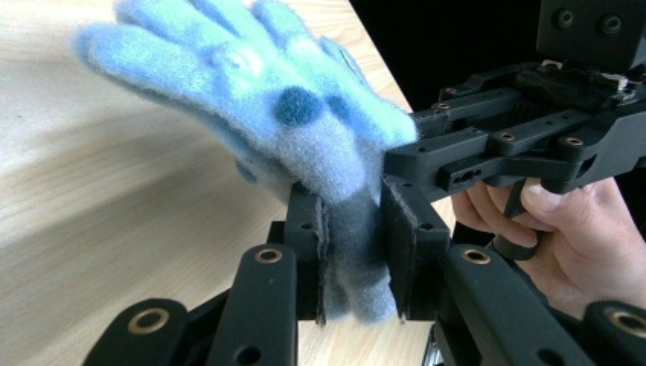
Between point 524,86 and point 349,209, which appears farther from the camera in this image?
point 524,86

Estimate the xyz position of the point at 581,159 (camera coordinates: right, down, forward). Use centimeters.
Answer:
(9.8, -0.9, 12.5)

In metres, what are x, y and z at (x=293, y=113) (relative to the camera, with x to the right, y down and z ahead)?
(-0.008, -0.018, 0.085)

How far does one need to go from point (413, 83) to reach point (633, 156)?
16.77 inches

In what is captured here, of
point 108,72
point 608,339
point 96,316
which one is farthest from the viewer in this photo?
point 96,316

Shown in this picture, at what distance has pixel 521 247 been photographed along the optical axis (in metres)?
0.206

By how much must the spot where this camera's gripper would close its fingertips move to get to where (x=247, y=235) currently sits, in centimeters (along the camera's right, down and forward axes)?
(-4.8, 1.9, 5.5)

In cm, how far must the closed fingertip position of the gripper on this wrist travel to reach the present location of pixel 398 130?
3.3

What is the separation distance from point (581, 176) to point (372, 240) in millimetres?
102

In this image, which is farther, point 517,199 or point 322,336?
point 322,336

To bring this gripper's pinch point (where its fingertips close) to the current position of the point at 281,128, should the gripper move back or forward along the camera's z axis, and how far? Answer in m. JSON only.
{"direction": "back", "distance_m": 0.030}

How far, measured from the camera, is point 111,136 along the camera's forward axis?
0.450 feet

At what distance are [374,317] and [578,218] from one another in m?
0.128

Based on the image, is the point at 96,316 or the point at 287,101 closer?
the point at 287,101

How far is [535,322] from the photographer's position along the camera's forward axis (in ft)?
0.146

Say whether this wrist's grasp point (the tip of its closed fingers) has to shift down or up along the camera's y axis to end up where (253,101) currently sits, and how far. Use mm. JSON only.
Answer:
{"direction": "up", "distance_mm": 28}

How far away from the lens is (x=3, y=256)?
100mm

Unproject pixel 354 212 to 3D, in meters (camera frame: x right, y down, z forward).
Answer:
(0.008, 0.008, 0.086)

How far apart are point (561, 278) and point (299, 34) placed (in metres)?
0.213

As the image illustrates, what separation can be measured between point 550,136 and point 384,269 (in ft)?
0.321

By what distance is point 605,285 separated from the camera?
0.608ft

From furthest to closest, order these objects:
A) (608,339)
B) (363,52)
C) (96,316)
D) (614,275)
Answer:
1. (363,52)
2. (614,275)
3. (96,316)
4. (608,339)

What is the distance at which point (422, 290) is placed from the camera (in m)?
0.068

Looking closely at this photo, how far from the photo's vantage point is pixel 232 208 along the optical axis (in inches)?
6.63

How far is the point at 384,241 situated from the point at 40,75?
142 millimetres

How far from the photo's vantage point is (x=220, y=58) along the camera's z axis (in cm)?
8.6

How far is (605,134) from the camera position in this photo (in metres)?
0.129
